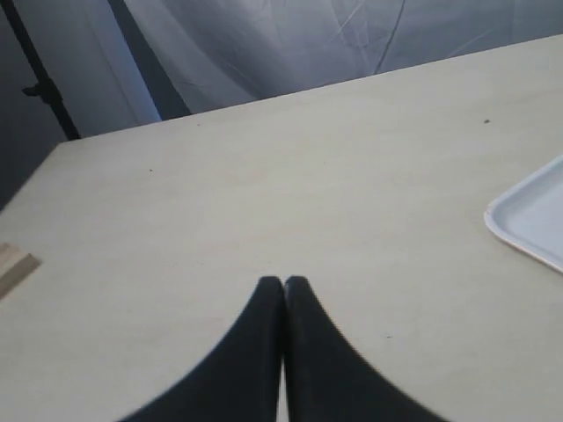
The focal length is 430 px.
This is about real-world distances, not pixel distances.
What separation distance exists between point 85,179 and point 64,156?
0.365 feet

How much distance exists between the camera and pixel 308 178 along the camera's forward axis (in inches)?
17.93

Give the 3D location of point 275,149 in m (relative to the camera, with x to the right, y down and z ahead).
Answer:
(-0.005, -0.050, 0.523)

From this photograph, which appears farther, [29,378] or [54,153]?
[54,153]

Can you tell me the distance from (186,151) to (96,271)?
213 millimetres

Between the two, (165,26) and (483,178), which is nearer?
(483,178)

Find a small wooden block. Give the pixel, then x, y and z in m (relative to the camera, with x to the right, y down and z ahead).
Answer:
[13, 268], at (-0.258, 0.075, 0.424)

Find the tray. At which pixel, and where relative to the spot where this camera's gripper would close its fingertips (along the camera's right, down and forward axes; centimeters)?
[532,221], offset (19.3, -0.9, 21.8)

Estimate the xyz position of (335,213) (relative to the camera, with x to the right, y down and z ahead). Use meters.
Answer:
(0.051, 0.020, 0.399)

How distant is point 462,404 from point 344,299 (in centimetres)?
10.1

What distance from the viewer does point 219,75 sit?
83.3cm

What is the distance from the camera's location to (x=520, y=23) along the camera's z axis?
0.711 metres

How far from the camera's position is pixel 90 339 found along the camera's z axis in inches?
13.52

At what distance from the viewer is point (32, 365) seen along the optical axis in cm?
33.6

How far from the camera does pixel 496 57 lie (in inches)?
23.53

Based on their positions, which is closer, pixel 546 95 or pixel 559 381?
pixel 559 381

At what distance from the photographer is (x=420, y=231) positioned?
35.6 cm

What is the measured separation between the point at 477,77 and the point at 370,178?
247mm

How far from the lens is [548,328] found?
0.264m
